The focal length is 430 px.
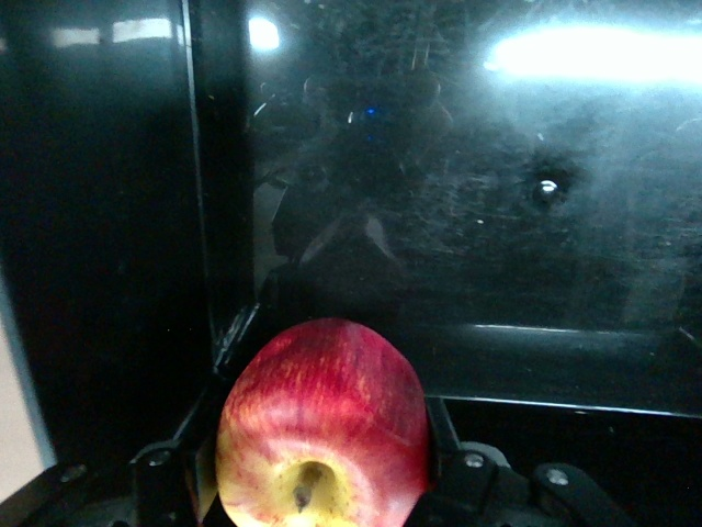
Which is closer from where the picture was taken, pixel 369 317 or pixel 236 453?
pixel 236 453

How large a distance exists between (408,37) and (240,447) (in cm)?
15.1

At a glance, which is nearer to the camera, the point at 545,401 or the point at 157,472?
the point at 157,472

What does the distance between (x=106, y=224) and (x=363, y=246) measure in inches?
3.96

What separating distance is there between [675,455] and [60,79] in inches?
9.97

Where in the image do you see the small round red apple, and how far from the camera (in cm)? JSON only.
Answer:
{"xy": [324, 422], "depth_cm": 11.5}

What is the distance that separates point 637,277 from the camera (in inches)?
7.30

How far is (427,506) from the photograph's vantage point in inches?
3.43

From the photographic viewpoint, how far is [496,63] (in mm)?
158

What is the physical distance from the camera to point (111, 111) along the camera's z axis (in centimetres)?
12.3

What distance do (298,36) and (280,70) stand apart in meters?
0.014

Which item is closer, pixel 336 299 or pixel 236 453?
pixel 236 453

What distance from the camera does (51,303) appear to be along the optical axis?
11.0 cm

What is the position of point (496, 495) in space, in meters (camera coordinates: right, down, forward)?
(0.035, 0.055, 0.103)

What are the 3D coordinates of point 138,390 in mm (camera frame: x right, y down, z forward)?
(-78, 44, 153)

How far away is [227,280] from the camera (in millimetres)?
200

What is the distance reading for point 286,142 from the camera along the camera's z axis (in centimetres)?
17.5

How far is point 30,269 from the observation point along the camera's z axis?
0.339 ft
